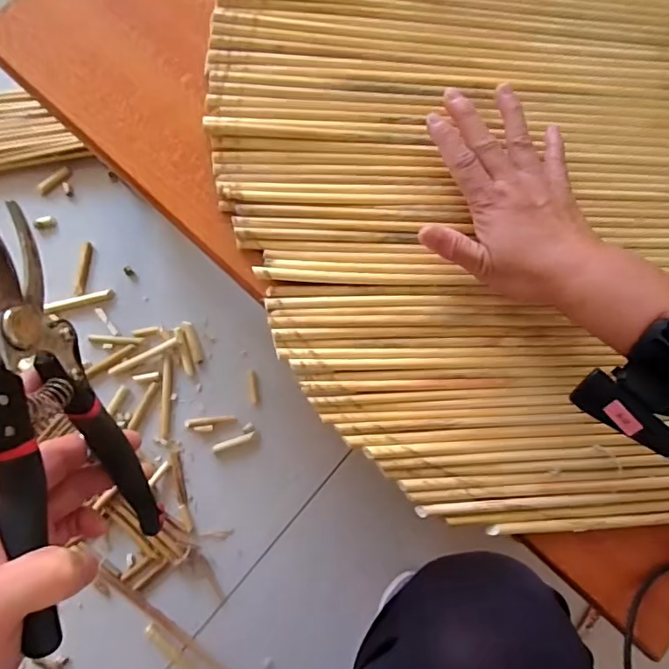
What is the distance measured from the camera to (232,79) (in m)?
0.41

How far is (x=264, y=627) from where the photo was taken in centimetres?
59.1

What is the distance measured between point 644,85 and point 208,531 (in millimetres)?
609

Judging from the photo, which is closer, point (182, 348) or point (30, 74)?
point (30, 74)

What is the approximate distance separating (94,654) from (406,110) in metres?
0.63

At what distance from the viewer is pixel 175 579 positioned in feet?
1.91

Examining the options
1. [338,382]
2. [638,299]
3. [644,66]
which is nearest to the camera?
[638,299]

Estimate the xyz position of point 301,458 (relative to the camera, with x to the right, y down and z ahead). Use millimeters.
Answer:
(-37, 151, 622)

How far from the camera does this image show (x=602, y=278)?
33.0 cm

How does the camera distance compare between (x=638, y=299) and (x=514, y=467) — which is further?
(x=514, y=467)

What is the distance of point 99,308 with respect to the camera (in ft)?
2.03

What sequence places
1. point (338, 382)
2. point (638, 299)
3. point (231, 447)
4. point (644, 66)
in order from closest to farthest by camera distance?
point (638, 299) < point (338, 382) < point (644, 66) < point (231, 447)

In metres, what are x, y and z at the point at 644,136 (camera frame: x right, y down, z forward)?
(0.259, -0.162, 0.437)

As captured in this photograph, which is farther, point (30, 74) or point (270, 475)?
point (270, 475)

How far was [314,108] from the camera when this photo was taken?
1.358 feet

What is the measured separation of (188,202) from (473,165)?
20.9cm

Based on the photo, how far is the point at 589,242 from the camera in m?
0.35

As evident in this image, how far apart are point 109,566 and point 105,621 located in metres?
0.06

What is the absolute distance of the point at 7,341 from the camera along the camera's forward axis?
250mm

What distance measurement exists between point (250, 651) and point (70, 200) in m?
0.56

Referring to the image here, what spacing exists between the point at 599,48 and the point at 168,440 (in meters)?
0.56

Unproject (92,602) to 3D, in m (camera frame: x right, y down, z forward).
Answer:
(-0.262, 0.296, 0.571)

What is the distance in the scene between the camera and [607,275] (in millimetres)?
330
